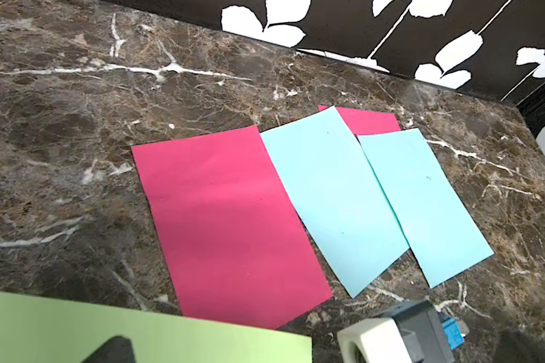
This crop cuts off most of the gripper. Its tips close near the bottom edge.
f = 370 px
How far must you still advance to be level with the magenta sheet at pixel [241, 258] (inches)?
8.5 inches
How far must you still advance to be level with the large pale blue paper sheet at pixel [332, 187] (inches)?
13.1 inches
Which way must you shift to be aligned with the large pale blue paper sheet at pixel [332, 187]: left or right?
Right
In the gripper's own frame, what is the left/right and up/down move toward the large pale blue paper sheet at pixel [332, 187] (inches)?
1.1 inches to the right / 6.9 inches down
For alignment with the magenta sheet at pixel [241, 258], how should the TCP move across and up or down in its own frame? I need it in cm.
6.9 centimetres to the left / 17.6 centimetres down
